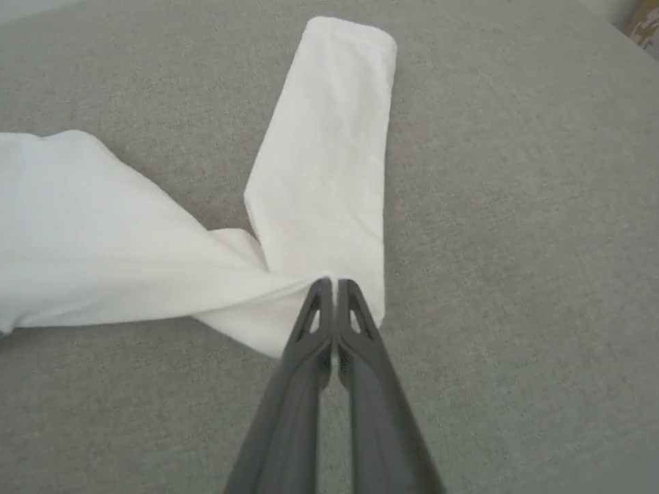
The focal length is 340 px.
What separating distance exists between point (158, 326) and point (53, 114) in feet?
0.638

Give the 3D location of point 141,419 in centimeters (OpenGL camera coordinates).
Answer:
(-8.5, -7.8, -14.7)

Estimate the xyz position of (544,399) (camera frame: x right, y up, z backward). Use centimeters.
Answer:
(9.7, -6.9, -14.2)

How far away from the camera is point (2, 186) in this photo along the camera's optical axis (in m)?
0.193

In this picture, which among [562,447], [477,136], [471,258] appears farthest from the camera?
[477,136]

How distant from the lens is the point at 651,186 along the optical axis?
0.688ft

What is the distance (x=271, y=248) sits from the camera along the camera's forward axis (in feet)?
0.535

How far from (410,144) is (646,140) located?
0.173 metres

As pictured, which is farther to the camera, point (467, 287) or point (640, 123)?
point (640, 123)

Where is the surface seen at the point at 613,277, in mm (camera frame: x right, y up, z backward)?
(155, -16, -176)

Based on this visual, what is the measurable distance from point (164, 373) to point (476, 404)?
14.5 centimetres

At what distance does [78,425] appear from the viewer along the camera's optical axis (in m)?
0.146

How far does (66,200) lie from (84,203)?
12mm

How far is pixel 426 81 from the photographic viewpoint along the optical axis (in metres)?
0.272

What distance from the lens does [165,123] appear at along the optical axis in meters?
0.243

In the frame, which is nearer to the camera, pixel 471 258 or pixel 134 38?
pixel 471 258

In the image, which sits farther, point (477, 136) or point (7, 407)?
point (477, 136)

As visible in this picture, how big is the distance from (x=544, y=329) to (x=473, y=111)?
6.57 inches

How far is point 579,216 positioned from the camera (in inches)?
7.81

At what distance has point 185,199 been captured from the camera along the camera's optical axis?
0.208 metres

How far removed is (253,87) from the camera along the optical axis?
0.266 meters

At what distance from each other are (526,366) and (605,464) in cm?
5.1

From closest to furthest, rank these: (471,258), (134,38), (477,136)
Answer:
(471,258)
(477,136)
(134,38)
